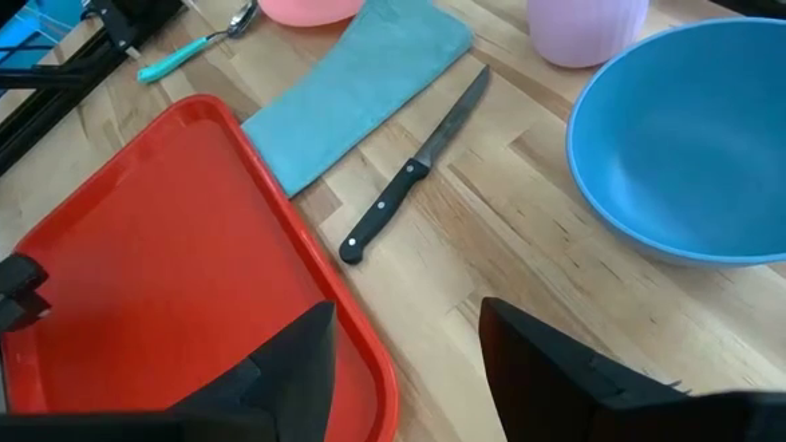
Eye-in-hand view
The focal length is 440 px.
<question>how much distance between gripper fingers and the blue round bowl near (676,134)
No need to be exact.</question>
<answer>0.29 m</answer>
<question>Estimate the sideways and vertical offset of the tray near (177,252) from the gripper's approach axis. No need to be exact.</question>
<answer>left by 0.20 m; down by 0.11 m</answer>
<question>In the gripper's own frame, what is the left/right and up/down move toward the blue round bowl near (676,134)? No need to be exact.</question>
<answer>right by 0.20 m; up by 0.02 m</answer>
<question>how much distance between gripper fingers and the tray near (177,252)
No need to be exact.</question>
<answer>0.39 m</answer>
